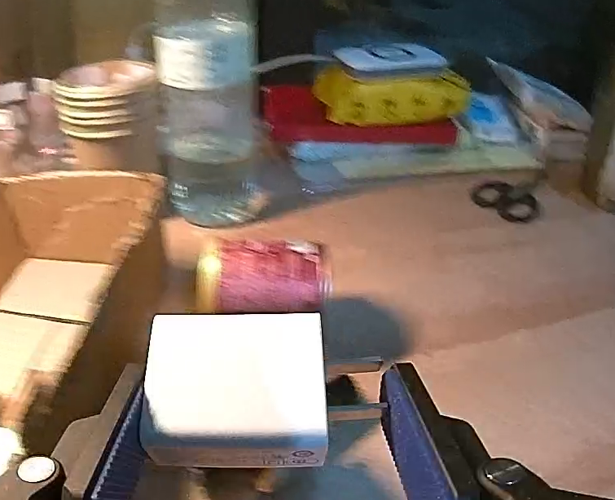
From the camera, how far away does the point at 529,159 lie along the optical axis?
46.8 centimetres

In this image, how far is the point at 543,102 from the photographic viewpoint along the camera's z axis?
1.516 ft

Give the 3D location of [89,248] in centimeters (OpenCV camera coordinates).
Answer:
(-14.1, -0.1, 30.5)

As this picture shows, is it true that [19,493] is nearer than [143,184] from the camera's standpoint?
Yes

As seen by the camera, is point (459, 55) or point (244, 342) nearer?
point (244, 342)

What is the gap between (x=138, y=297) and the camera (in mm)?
244

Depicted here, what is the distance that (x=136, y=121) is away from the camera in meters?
0.307

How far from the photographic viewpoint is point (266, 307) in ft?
0.795

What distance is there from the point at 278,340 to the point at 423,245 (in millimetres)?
262

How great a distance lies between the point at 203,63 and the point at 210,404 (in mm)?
240

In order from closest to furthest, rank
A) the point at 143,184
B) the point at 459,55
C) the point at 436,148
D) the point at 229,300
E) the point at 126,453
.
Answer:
the point at 126,453, the point at 229,300, the point at 143,184, the point at 436,148, the point at 459,55

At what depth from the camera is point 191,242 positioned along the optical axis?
1.136 feet

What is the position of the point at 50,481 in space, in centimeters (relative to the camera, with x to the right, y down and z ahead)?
(-4.2, 3.9, 6.9)

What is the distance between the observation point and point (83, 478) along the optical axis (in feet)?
0.234

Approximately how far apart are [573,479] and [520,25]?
67.8 centimetres

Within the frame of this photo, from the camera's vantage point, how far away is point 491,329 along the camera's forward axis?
0.952 feet

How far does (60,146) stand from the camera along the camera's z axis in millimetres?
332

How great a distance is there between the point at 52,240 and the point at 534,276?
33.3 cm

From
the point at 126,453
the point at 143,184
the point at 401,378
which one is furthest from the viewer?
the point at 143,184

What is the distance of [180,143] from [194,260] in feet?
0.264

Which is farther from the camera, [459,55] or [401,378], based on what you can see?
[459,55]

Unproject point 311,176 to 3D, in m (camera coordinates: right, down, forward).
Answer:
(0.004, -0.063, 0.429)

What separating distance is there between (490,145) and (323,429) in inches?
17.34
